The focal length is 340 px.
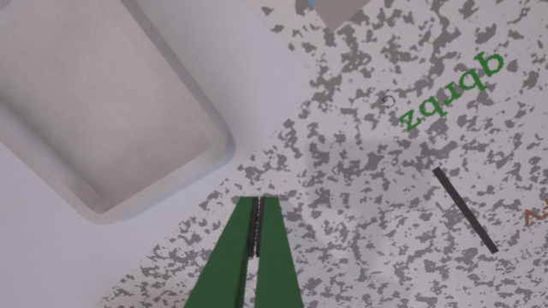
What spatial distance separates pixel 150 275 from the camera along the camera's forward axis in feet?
0.707

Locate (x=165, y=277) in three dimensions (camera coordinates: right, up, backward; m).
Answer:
(-0.069, -0.079, -0.216)

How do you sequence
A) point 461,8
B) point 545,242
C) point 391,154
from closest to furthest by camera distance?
point 461,8 → point 391,154 → point 545,242

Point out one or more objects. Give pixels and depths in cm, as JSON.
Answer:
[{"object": "tray", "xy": [101, 104], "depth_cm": 16.1}]

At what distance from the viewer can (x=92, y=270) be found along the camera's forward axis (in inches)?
8.43

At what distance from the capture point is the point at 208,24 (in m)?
0.147

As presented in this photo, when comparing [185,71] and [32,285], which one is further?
[32,285]

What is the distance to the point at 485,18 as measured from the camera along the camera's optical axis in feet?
0.471

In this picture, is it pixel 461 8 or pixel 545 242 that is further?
pixel 545 242

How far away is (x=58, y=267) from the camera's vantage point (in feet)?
0.700

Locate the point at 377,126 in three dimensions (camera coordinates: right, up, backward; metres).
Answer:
(0.051, 0.014, -0.167)

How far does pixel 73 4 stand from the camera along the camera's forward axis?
141 millimetres

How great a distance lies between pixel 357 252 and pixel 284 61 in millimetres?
122

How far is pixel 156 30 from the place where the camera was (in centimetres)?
14.7

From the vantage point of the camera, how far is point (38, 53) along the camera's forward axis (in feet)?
0.494

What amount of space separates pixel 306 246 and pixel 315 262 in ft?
0.044

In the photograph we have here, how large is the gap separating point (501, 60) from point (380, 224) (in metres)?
0.101

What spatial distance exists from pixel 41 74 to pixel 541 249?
283 mm
